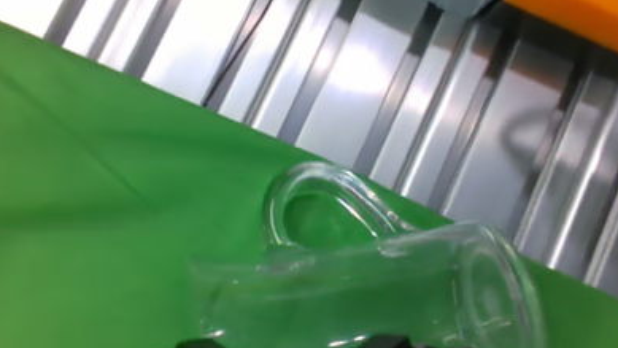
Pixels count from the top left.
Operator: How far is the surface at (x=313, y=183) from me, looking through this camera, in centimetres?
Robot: around 33.5cm
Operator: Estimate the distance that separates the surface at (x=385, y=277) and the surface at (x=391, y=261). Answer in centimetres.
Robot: around 0.8cm
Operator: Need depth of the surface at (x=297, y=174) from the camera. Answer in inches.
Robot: around 13.2in
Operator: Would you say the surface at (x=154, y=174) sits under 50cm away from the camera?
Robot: yes
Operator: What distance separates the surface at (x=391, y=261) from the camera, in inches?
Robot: around 12.7in
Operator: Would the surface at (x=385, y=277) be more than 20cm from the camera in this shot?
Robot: yes
